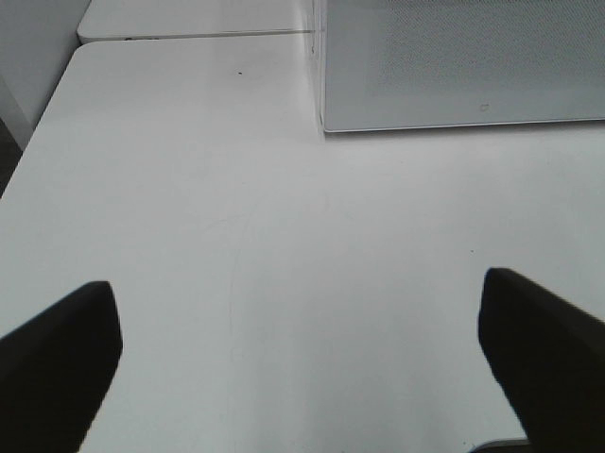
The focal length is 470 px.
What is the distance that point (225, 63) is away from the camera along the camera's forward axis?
0.653 meters

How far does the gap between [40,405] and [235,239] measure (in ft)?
1.162

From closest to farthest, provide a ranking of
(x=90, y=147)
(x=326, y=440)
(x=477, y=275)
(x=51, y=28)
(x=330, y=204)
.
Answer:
1. (x=326, y=440)
2. (x=477, y=275)
3. (x=330, y=204)
4. (x=90, y=147)
5. (x=51, y=28)

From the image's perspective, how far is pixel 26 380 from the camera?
0.274ft

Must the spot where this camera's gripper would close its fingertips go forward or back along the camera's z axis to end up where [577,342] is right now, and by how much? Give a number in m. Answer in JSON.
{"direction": "back", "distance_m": 0.036}

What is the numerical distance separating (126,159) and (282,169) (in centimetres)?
17.8

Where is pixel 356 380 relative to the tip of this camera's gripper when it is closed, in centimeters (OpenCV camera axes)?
(4.2, 9.8, 22.6)

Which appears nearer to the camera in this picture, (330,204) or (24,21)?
(330,204)

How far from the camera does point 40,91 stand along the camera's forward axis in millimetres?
607

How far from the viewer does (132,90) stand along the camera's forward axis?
621mm

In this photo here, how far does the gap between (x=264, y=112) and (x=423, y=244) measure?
0.261 meters

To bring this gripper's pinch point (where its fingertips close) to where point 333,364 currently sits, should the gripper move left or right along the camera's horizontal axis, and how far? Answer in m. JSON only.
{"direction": "right", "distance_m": 0.025}

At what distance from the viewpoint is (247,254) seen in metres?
0.429

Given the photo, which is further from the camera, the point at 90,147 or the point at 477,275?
the point at 90,147

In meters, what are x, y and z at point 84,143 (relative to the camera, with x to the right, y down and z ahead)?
(-0.253, -0.073, 0.550)

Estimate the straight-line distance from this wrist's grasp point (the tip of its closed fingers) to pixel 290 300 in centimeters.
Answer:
27.8

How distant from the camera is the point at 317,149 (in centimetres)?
52.2

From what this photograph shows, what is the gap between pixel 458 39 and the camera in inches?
17.38

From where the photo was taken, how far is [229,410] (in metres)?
0.336

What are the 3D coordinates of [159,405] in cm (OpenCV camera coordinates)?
(-10.2, 14.5, 34.1)

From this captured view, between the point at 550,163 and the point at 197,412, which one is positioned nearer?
the point at 197,412

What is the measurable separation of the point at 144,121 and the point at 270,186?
0.657ft

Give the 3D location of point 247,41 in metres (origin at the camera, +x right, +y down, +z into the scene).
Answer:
(-0.079, -0.244, 0.692)

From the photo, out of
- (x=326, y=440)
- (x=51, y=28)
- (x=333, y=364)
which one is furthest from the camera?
(x=51, y=28)

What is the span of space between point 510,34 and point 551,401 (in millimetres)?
426

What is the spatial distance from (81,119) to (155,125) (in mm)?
98

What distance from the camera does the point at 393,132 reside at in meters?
0.533
